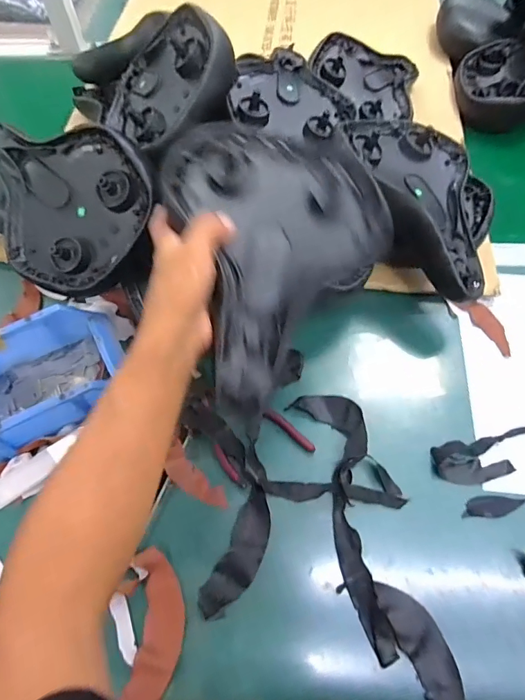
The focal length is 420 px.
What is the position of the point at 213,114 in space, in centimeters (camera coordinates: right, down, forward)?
(-5.8, -28.0, 50.3)

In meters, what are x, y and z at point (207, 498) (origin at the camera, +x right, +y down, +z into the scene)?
(-0.056, 0.154, 0.428)

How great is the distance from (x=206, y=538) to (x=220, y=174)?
13.44 inches

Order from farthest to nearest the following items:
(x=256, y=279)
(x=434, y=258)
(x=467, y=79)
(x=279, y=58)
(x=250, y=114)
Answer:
(x=467, y=79), (x=279, y=58), (x=250, y=114), (x=434, y=258), (x=256, y=279)

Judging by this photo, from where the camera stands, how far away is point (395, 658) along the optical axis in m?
0.362

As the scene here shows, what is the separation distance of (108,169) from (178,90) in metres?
0.133

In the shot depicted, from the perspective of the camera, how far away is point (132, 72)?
1.999 feet

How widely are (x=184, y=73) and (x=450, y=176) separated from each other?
0.338m

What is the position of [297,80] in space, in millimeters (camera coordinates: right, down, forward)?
(50, -379, 595)

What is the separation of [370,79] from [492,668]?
0.797 meters

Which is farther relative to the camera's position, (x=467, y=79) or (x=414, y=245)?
(x=467, y=79)

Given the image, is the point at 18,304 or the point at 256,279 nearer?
the point at 256,279

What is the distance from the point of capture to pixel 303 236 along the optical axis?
1.141 ft

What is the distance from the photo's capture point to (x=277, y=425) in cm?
46.5

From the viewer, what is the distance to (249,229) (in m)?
0.349

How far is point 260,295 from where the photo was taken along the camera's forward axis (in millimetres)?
341

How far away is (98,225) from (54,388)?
0.193 meters

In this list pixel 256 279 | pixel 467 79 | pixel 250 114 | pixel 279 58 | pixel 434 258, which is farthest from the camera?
pixel 467 79

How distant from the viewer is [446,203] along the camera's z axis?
0.492 meters

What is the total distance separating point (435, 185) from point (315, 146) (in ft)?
0.532

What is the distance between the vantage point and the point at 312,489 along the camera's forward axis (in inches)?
17.14

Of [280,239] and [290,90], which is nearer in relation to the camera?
[280,239]

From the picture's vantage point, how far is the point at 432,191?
1.624 feet
